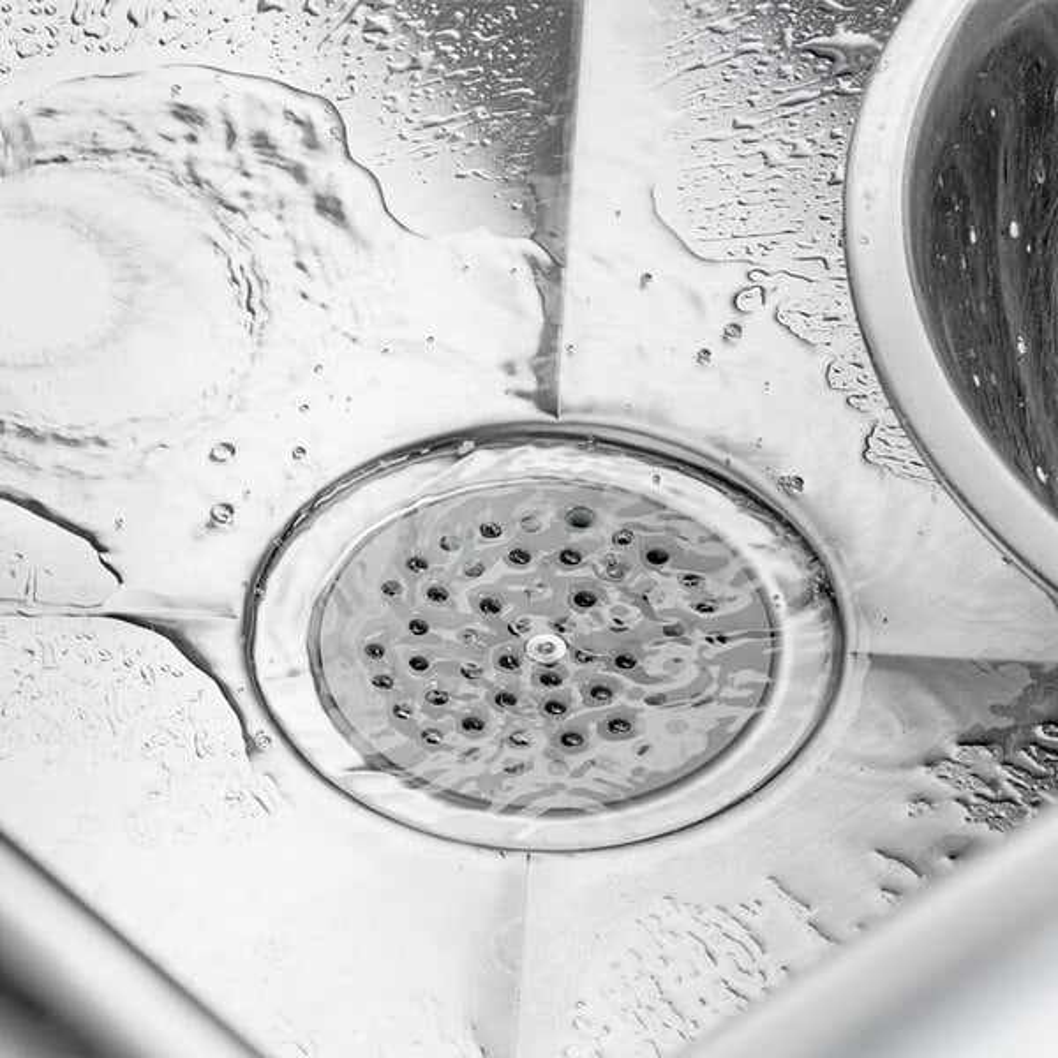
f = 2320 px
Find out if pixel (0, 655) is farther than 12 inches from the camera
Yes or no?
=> yes
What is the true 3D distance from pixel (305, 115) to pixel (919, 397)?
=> ~20 centimeters
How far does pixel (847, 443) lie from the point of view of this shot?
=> ~46 centimeters
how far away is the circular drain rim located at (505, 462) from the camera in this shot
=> ~46 centimeters
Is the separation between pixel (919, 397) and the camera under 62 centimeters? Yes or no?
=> yes
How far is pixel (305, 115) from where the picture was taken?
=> ~49 centimeters
